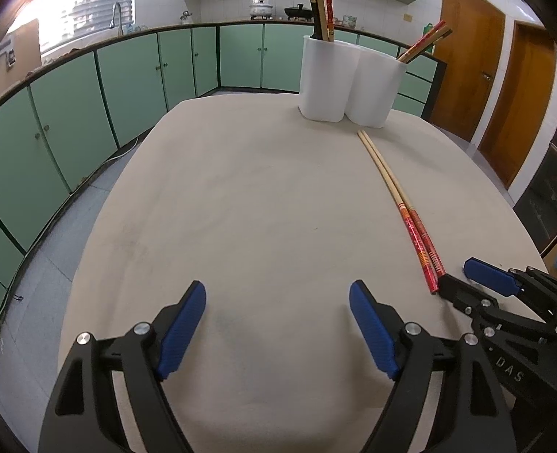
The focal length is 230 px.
- farther object (the chopsticks at (404, 207) | pixel (213, 84)): pixel (213, 84)
- farther object (pixel (118, 99) | pixel (281, 375)): pixel (118, 99)
- farther object (pixel (328, 86) | pixel (424, 254)): pixel (328, 86)
- farther object (pixel (182, 177) | pixel (352, 353)): pixel (182, 177)
- pixel (213, 84)–the chopsticks at (404, 207) distance: 232.5 centimeters
